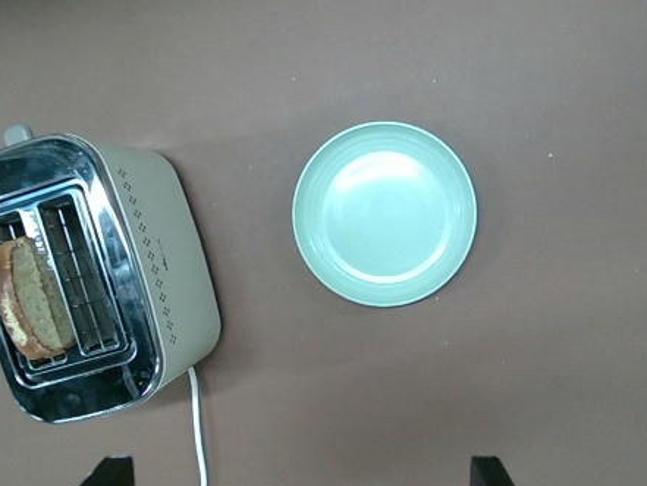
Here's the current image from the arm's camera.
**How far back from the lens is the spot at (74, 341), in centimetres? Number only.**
50.6

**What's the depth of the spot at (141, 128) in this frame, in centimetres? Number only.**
66.8

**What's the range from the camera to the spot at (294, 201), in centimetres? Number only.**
62.5

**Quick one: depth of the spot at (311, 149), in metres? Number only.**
0.641

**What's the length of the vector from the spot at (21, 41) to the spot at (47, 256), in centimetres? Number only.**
32.9

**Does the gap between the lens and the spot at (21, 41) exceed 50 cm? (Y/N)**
Y

